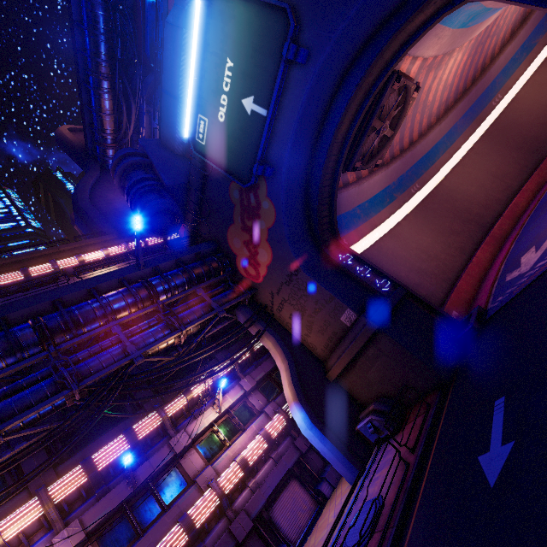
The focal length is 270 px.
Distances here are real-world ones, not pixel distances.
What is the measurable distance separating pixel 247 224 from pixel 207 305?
18.4ft

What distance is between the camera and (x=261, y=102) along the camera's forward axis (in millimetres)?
12961

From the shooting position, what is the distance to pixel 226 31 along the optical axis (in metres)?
12.9

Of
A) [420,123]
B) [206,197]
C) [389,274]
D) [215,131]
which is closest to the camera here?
[215,131]

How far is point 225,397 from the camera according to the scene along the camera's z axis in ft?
54.6

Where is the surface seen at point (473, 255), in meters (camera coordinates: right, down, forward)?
(16.40, -1.50, 22.38)

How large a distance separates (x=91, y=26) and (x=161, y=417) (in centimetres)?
3944

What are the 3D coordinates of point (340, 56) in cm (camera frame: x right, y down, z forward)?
(291, -939, 1186)

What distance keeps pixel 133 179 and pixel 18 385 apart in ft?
41.7

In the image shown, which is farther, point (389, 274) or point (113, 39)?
point (113, 39)

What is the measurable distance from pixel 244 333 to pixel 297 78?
16.7 m

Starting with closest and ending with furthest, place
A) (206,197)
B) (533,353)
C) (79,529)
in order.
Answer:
(533,353) < (79,529) < (206,197)

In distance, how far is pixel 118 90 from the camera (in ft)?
116

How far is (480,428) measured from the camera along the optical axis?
7727 millimetres

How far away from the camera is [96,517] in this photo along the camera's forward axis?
1140cm

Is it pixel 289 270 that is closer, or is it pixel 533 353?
pixel 533 353

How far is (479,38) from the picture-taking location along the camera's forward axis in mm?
23828

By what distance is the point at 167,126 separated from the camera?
70.1 ft

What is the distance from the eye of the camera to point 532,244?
52.5ft

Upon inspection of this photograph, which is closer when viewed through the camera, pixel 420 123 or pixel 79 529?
pixel 79 529

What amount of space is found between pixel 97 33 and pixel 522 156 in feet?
154

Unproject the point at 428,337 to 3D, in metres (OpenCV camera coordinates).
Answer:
(7.77, 3.19, 13.70)

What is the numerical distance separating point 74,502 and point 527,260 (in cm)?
2495
